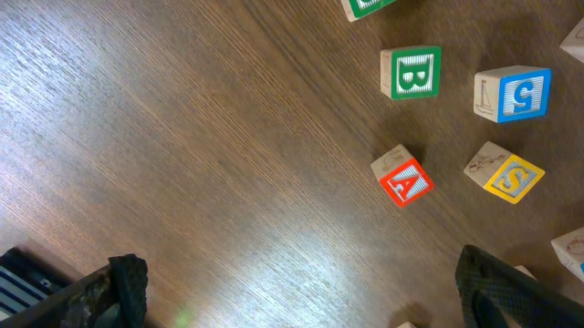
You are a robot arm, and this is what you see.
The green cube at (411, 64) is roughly 3.7 centimetres across.
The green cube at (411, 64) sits 18.3 centimetres from the camera.
